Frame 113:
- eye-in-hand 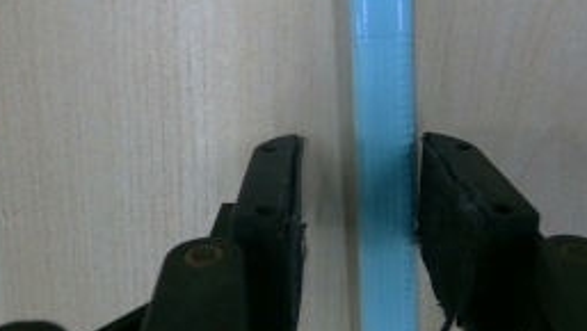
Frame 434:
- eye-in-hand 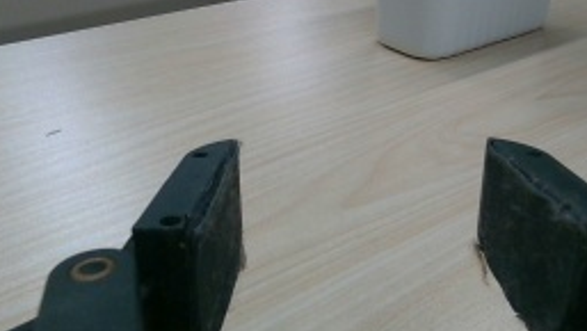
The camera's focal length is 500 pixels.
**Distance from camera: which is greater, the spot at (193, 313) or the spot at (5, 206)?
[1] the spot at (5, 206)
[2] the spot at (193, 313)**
[1] the spot at (5, 206)

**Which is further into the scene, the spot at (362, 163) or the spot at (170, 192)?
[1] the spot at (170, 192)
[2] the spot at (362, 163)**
[2] the spot at (362, 163)

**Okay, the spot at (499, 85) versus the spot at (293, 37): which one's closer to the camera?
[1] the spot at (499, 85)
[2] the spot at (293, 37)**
[1] the spot at (499, 85)

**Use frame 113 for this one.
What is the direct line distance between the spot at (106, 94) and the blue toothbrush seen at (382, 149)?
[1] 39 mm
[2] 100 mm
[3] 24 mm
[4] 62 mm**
[4] 62 mm

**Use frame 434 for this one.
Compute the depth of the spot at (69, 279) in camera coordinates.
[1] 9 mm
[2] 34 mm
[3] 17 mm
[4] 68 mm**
[4] 68 mm

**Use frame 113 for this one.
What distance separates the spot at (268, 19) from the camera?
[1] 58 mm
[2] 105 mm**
[2] 105 mm

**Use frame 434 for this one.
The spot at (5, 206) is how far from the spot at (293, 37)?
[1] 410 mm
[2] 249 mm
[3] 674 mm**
[2] 249 mm

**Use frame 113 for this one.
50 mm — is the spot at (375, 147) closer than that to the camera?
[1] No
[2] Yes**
[1] No

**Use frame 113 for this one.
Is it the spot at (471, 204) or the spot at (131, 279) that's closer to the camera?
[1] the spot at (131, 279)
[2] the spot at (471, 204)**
[2] the spot at (471, 204)

